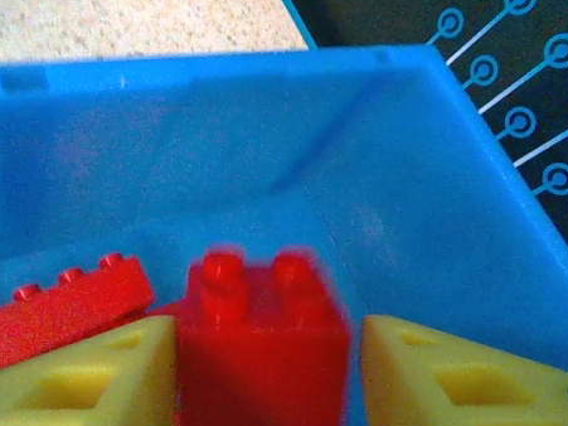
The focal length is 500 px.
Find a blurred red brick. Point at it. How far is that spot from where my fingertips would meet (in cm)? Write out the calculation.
Where the fingertips would meet: at (269, 340), depth ≈ 9.3 cm
Blurred red brick: at (267, 318), depth ≈ 8.9 cm
Ahead = object depth - fingertip depth = 8.9 - 9.3 = -0.4 cm
Right of the fingertips ≈ 0.0 cm
Down from the fingertips ≈ -0.6 cm
Distance = √(ahead² + right² + down²) = √((-0.4)² + 0.0² + (-0.6)²) = 0.7 cm
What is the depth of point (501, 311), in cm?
19.8
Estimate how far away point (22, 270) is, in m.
0.203
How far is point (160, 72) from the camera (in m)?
0.147
